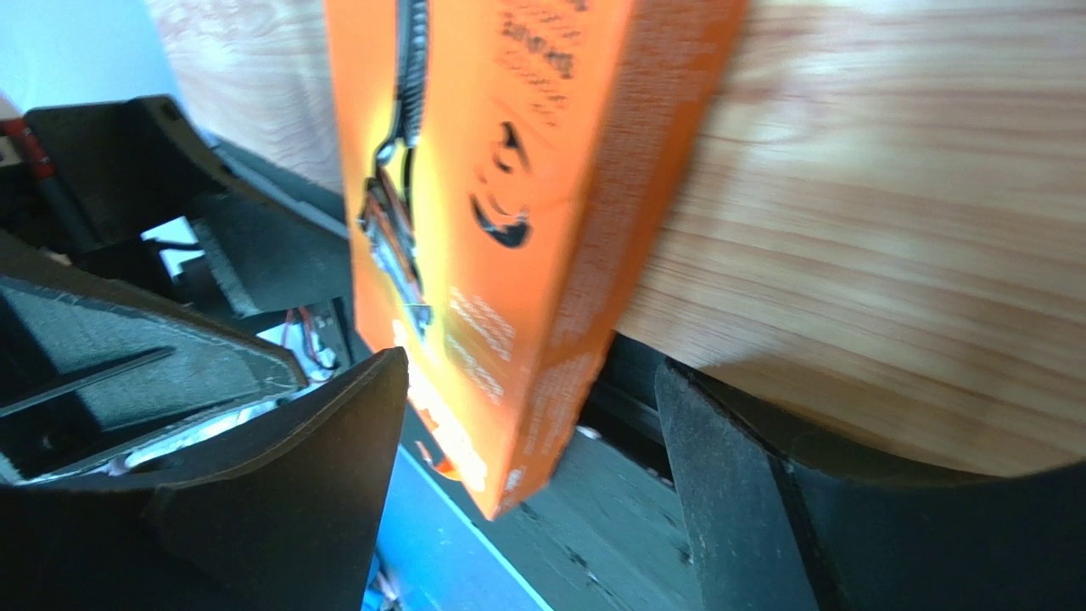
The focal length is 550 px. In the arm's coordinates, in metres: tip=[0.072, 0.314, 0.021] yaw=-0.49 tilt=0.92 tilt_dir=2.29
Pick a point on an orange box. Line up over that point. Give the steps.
Orange box: pixel (522, 117)
Where the gripper would land: (534, 366)
Gap right in the image ≈ 0.011 m, ignoring height (the point only appears left of the landing spot because of the viewpoint)
Gap up in the image ≈ 0.071 m
Image right, in the arm's axes = (cos(yaw), sin(yaw)) = (cos(-0.49), sin(-0.49)) = (0.882, -0.471)
Image up, in the arm's axes = (-sin(yaw), cos(yaw)) = (0.471, 0.882)
Move = gap right × image right + gap up × image up = 0.011 × (0.882, -0.471) + 0.071 × (0.471, 0.882) = (0.043, 0.057) m
Goal = tip + move = (0.072, 0.314) + (0.043, 0.057) = (0.115, 0.371) m
Distance to move = √(0.043² + 0.057²) = 0.071 m
Lined up before the move (within 0.02 m)? 0.071 ≥ 0.02, so no
